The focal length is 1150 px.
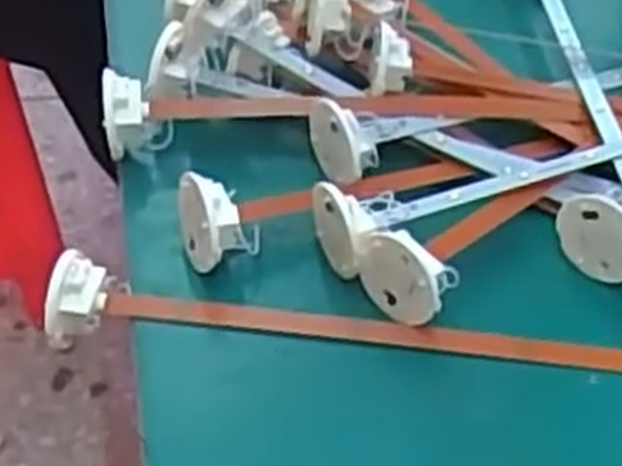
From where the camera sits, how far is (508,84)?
1.735 feet

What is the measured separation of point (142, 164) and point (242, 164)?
0.044m

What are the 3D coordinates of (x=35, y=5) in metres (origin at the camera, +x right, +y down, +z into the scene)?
(-0.312, -0.260, 1.348)

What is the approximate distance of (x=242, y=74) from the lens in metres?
0.536

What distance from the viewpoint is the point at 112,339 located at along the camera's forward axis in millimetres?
1348

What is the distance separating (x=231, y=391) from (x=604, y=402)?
0.457 feet

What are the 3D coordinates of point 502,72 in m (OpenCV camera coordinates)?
(0.089, -0.075, 0.533)

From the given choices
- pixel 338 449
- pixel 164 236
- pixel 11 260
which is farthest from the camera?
pixel 11 260

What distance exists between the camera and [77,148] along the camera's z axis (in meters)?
1.557

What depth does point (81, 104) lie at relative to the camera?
1.407m

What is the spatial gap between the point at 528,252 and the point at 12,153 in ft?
2.845

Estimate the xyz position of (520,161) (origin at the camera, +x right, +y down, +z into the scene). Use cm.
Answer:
(9.3, -3.2, 50.7)

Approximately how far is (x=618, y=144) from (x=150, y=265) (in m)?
0.208

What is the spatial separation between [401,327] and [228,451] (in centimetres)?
8.3

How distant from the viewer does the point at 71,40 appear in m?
1.368

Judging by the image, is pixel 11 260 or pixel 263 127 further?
pixel 11 260

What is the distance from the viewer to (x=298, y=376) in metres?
0.436

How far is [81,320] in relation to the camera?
44.6cm

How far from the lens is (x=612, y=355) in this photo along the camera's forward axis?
17.26 inches

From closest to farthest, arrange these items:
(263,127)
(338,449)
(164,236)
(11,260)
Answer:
(338,449) < (164,236) < (263,127) < (11,260)

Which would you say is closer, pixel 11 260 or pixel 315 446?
pixel 315 446

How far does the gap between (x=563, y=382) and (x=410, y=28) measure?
20.0 cm

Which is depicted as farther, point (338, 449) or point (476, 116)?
point (476, 116)
